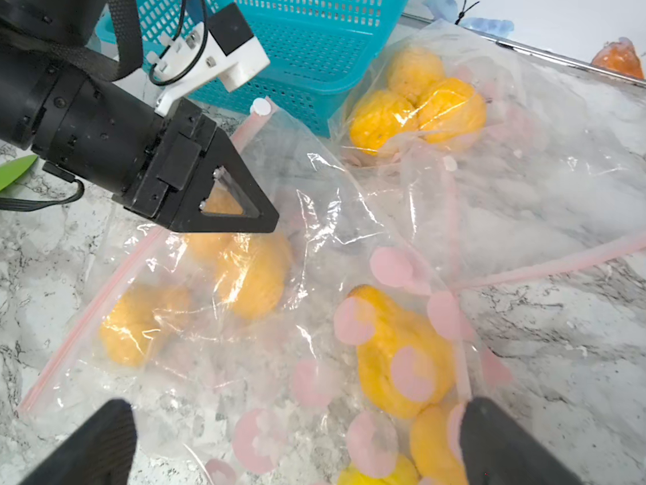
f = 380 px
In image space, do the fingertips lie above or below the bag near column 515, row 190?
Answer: Below.
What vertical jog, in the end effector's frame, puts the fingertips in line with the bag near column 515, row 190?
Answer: Down: 7.6 cm.
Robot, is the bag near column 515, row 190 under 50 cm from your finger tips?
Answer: Yep.
